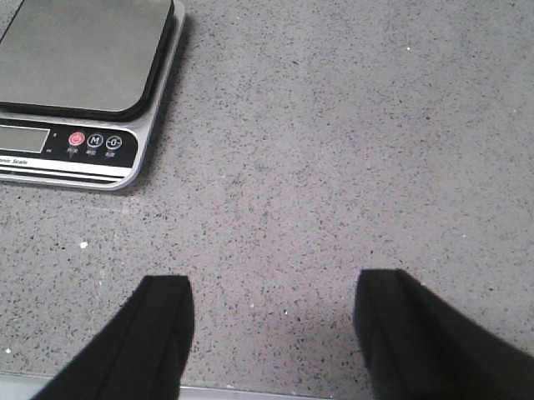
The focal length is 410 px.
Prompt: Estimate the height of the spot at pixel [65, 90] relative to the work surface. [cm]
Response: 3.5

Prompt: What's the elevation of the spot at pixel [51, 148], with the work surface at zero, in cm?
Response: 2.2

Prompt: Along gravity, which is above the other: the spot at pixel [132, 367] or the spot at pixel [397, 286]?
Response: spot at pixel [132, 367]

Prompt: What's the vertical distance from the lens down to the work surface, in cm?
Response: 28.0

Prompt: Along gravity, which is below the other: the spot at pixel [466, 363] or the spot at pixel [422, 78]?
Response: spot at pixel [422, 78]

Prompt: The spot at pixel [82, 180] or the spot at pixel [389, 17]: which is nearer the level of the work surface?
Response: spot at pixel [389, 17]

